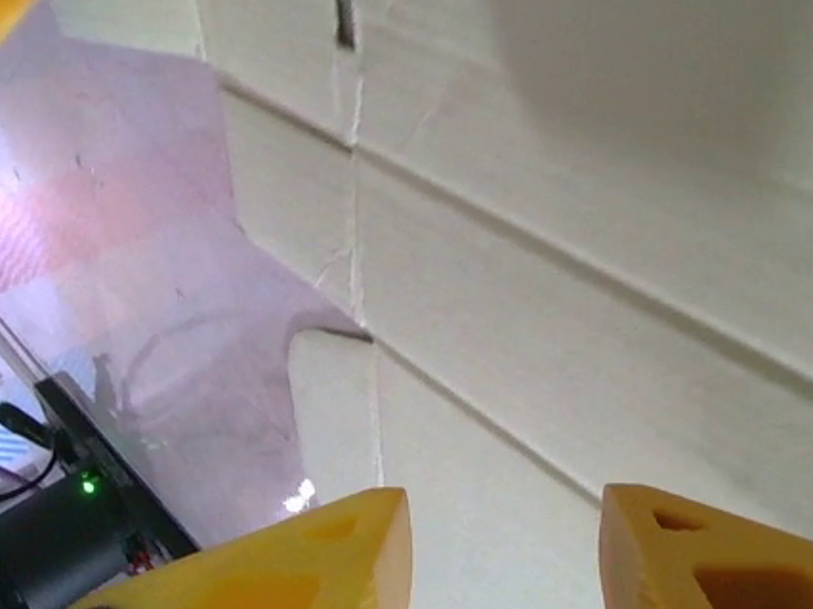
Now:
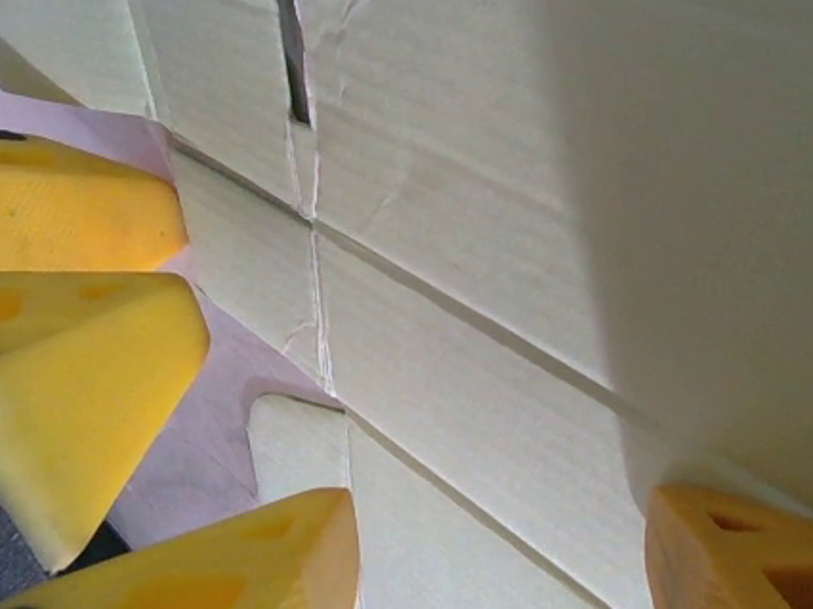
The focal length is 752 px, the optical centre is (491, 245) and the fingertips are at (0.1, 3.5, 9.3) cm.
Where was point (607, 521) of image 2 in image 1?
[623, 426]
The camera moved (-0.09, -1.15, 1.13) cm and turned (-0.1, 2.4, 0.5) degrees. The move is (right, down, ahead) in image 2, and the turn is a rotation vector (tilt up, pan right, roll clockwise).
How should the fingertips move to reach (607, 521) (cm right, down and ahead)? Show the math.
Match in image 1: (623, 426)
Lens distortion: small
Corrected for the turn = (623, 426) rotated by (0.1, -2.4, -0.5) degrees = (592, 422)
Shift in y = 422 - 521 = -99 px
Pixels from centre = 422 - 245 = 177 px
Depth = (focal length × move down - pixels from centre × move ahead) / shift = (752 × (-1.15) - 177 × 1.13) / (-99) = (-864.8 - 200.01) / (-99) = -1064.81 / (-99) = 10.8 cm
Right of the camera = (x - centre x) × depth / focal length = (607 - 491) × 10.8 / 752 = 1.7 cm
Down from the camera = (y - centre y) × depth / focal length = (521 - 245) × 10.8 / 752 = 4.0 cm
Offset = (right, down, depth) - fingertips = (1.7, 4.0, 10.8) - (0.1, 3.5, 9.3) = (1.6, 0.5, 1.5) cm
Between the fingers? maybe
